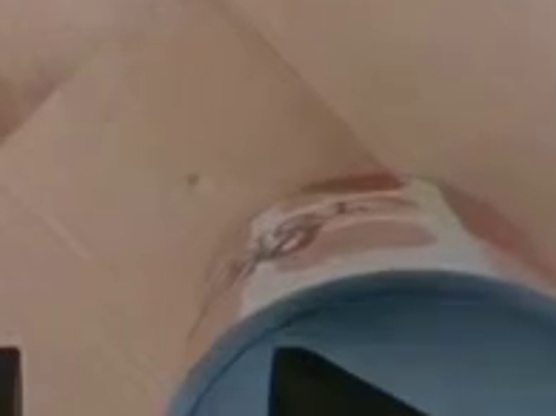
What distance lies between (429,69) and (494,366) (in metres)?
0.06

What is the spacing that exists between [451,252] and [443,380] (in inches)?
0.61

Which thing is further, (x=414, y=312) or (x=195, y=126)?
(x=195, y=126)

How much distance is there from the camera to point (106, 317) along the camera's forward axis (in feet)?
0.56

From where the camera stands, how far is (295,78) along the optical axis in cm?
16.0

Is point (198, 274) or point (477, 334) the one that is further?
point (198, 274)

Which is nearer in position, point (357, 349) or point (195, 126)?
point (357, 349)

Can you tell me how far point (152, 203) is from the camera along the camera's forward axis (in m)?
0.17

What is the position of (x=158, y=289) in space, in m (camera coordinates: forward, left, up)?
(0.170, 0.022, -0.015)

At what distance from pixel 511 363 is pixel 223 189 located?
0.06 m

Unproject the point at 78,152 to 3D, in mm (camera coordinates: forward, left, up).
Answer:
(164, 36, 10)

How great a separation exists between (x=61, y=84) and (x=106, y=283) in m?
0.04

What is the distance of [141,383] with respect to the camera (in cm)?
17.4

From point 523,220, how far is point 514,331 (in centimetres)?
5.2

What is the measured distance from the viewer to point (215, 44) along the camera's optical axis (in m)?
0.16

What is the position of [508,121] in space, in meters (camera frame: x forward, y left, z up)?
(0.161, -0.036, 0.014)

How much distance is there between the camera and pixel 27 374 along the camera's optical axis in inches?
6.87

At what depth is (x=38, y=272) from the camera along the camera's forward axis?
16.9 centimetres

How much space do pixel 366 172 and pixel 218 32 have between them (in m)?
0.03

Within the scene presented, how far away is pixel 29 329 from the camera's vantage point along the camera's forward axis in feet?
0.56

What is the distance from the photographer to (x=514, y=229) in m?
0.17
